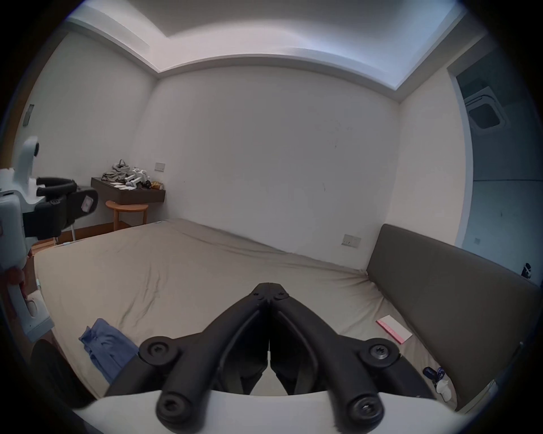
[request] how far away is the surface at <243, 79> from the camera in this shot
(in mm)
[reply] 1272 mm
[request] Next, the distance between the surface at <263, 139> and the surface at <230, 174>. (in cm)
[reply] 44.1 cm
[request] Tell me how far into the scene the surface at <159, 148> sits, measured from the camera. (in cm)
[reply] 149.2 cm
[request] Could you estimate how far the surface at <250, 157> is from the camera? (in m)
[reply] 1.378 m
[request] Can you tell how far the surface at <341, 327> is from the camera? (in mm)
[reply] 576 mm
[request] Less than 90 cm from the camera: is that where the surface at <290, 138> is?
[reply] nope
